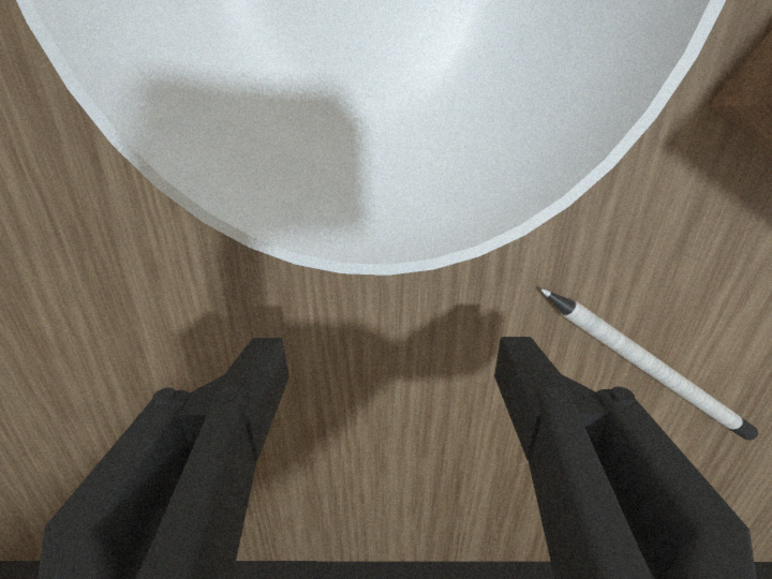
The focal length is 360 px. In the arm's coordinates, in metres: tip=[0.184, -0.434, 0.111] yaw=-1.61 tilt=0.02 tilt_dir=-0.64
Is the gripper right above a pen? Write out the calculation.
Pen: at (650, 365)
Where the gripper would land: (389, 306)
Offset right in the image ≈ 0.106 m
Offset up in the image ≈ -0.025 m
Image right, in the arm's axes = (cos(yaw), sin(yaw)) = (cos(-1.61), sin(-1.61)) = (-0.039, -0.999)
Image up, in the arm's axes = (-sin(yaw), cos(yaw)) = (0.999, -0.039)
Move = offset right × image right + offset up × image up = 0.106 × (-0.039, -0.999) + (-0.025) × (0.999, -0.039) = (-0.029, -0.105) m
Target = tip + move = (0.184, -0.434) + (-0.029, -0.105) = (0.155, -0.539) m
Length of the move = √((-0.029)² + (-0.105)²) = 0.109 m
Lined up (within 0.02 m)? 0.109 ≥ 0.02, so no
